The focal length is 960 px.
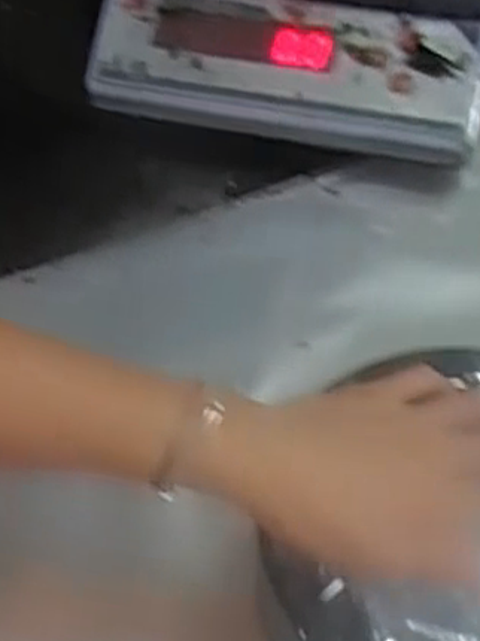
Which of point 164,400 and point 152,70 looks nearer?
point 164,400

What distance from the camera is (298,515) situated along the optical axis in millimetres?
409

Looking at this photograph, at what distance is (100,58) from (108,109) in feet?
0.121

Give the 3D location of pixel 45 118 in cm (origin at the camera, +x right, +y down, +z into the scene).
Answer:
(-13.4, -13.6, 69.7)

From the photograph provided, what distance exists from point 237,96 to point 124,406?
13.87 inches

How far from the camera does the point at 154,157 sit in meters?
0.728

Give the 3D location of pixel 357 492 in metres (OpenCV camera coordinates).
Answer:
(0.052, 0.076, 0.414)

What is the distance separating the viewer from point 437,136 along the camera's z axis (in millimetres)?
672

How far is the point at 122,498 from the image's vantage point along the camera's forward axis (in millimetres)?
487

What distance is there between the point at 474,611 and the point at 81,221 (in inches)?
16.75

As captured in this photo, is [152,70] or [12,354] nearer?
[12,354]

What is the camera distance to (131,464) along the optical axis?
412 millimetres

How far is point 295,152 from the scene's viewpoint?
0.701m

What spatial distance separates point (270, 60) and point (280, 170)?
0.074 m

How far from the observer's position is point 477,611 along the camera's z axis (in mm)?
439

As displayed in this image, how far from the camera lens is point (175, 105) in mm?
710

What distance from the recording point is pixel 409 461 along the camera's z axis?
428 mm

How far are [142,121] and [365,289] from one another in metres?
0.207

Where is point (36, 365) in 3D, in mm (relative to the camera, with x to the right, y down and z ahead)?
(-87, 20, 411)

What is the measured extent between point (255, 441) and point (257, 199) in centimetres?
32.5
